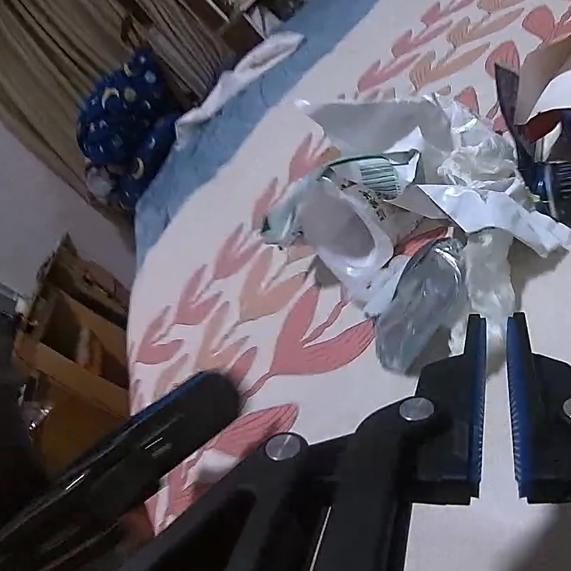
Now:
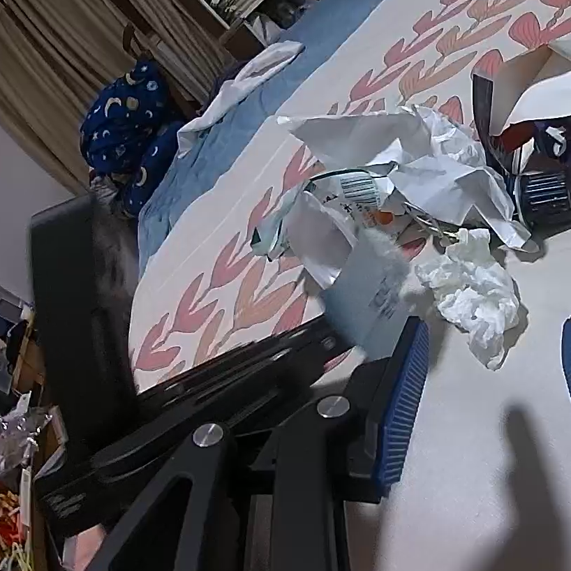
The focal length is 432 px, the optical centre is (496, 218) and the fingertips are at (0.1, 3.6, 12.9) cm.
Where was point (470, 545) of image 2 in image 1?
[506, 541]
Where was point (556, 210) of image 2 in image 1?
out of view
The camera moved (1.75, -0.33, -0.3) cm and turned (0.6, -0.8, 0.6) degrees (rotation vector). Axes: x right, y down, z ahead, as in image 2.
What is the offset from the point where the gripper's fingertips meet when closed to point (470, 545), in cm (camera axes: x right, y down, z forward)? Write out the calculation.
Same point in image 1: (506, 541)
Lens distortion: too large to triangulate
Estimated depth ≈ 13.5 cm
Right of the camera ≈ -1.0 cm
Down from the camera ≈ 13.0 cm
From the fingertips = (right, down, depth) - fingertips = (-1.0, 13.0, 13.5) - (0.1, 3.6, 12.9) = (-1.1, 9.4, 0.6) cm
Would closing now pinch that exact spot? no
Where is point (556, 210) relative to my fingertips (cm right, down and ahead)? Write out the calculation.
Same point in image 1: out of view, so can't triangulate
Estimated depth ≈ 21.7 cm
Right of the camera = (x - centre x) × depth / focal length = (556 - 496) × 21.7 / 432 = 3.0 cm
Down from the camera = (y - centre y) × depth / focal length = (210 - 218) × 21.7 / 432 = -0.4 cm
From the fingertips = (right, down, depth) - fingertips = (3.0, -0.4, 21.7) - (0.1, 3.6, 12.9) = (2.9, -4.0, 8.8) cm
Would closing now pinch that exact spot? no
